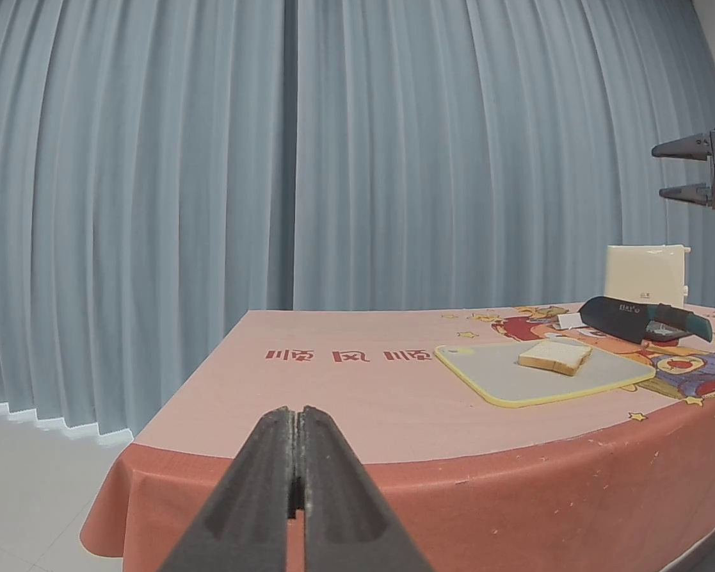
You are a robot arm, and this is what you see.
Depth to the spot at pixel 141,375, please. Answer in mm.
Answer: 1211 mm
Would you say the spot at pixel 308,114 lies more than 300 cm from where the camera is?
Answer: no
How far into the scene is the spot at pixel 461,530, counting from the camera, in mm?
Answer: 210 mm
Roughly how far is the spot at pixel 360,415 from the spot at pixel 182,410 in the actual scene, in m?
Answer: 0.164 m
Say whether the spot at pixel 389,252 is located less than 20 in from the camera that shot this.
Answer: no
